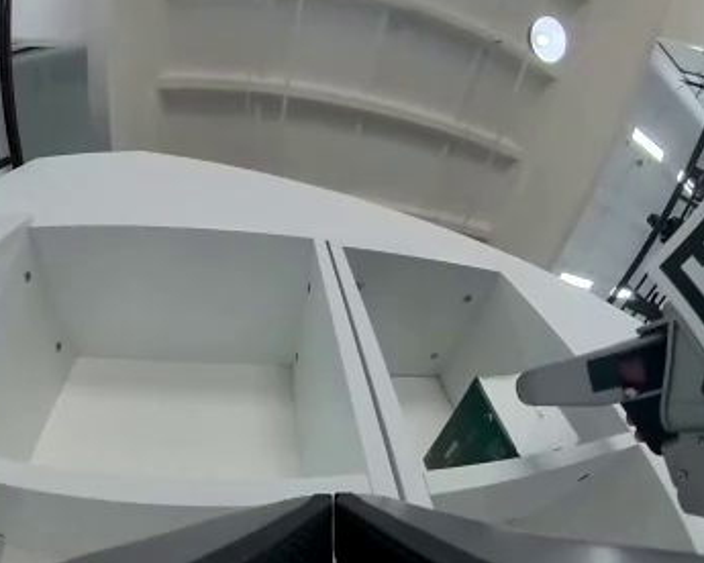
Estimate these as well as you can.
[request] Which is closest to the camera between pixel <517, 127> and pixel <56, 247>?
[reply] pixel <56, 247>
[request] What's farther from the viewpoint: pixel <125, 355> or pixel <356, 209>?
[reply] pixel <356, 209>
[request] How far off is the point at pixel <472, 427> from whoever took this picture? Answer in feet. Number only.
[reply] 0.8
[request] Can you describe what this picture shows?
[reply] A close, wide-angle view of white open-fronted cubbies, one of them holding a green and white box-like item, with a grey robotic arm or gripper part at the right and dark gripper tips at the bottom edge.
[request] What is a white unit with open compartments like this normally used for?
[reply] It is normally used for storing and organising things.
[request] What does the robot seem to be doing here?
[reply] Handling an item in a shelf cubby
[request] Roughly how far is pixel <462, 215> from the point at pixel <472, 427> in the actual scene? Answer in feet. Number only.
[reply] 17.5
